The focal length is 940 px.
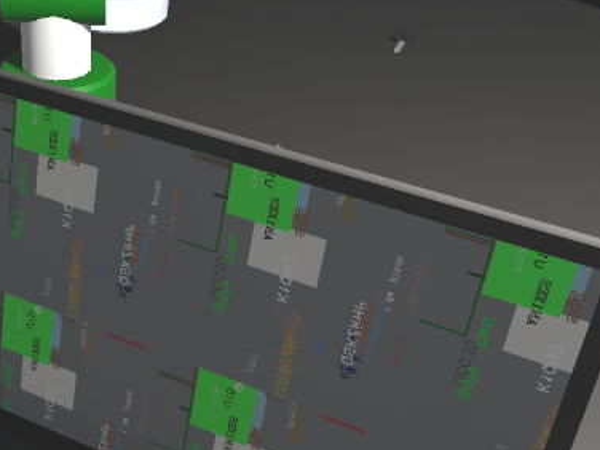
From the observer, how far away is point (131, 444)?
0.45m

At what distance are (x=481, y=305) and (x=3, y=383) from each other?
247 millimetres

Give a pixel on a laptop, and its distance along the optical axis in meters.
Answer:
(177, 447), 0.442 meters

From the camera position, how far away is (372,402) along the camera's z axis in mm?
398

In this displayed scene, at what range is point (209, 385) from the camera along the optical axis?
1.393ft

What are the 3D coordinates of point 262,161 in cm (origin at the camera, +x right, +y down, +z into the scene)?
(-1.5, -2.6, 38.2)

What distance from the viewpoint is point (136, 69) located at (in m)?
0.90

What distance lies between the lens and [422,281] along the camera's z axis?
37.4 centimetres

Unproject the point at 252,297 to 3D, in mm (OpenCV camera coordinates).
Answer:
(-20, 31, 403)

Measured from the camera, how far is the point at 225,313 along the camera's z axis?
0.41 metres

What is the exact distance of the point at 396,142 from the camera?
829mm

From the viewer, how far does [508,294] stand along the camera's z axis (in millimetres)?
364

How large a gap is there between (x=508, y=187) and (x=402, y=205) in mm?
435
